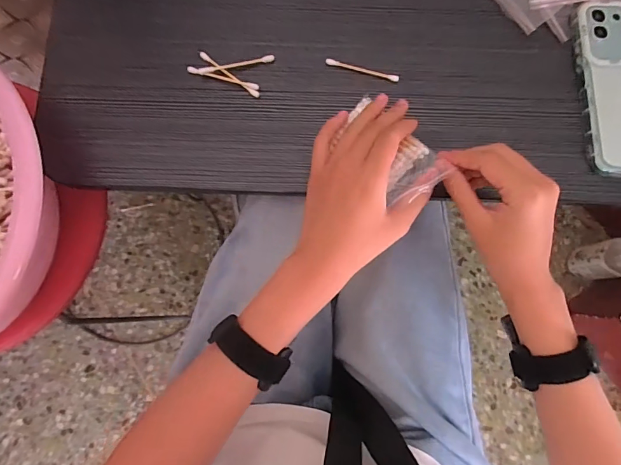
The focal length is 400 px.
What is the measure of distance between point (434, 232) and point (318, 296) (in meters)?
0.16

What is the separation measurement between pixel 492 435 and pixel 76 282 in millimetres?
781

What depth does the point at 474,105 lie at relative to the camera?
1.248ft

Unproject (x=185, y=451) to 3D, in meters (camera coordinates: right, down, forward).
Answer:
(-0.084, 0.149, 0.271)

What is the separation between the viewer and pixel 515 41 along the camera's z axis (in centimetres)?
38.3

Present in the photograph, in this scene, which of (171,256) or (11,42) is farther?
(171,256)

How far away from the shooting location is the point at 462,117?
37.9cm

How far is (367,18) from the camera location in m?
0.40

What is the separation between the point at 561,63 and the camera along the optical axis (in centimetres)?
37.3

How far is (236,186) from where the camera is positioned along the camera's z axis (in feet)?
1.24

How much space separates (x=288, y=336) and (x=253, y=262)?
11.3cm

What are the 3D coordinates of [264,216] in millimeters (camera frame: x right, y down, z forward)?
(-45, -15, 391)

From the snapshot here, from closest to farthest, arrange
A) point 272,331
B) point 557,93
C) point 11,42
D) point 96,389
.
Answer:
point 272,331, point 557,93, point 11,42, point 96,389

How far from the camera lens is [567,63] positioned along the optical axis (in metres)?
0.37

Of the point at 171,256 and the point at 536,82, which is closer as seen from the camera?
the point at 536,82

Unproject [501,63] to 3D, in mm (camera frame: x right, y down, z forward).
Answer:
(184, -163, 382)

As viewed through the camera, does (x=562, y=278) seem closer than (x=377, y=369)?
No

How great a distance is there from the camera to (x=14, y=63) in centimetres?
66.8

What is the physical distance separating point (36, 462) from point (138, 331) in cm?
31.4

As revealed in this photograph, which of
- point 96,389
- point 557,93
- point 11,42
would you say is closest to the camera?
point 557,93

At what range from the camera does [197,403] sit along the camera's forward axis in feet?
0.93

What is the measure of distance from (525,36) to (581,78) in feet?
0.21

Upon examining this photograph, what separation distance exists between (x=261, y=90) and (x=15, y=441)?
882 mm
